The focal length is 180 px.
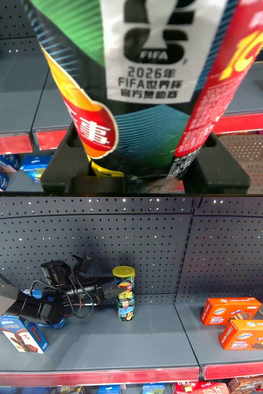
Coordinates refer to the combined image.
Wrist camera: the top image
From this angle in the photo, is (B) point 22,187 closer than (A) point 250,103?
No

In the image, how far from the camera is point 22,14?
431 millimetres

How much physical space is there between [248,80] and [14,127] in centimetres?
54.3

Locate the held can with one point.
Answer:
(140,71)

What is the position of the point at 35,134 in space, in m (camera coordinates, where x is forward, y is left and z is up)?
(0.341, 0.190, -0.071)

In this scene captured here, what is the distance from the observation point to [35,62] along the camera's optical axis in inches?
18.98

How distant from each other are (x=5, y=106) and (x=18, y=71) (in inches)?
4.85

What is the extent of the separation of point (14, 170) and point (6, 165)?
0.147 ft

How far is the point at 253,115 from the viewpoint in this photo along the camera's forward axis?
0.407 m

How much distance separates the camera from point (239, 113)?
1.320 ft

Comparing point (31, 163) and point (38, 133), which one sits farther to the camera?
point (31, 163)

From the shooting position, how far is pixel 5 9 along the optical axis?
1.366ft

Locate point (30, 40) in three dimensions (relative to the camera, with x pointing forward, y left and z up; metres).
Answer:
(0.477, 0.280, 0.160)

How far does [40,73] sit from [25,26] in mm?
132

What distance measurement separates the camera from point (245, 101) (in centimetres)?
41.6

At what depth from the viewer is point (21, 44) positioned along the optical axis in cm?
47.9

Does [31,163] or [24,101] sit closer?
[24,101]

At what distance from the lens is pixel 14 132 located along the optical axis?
13.15 inches
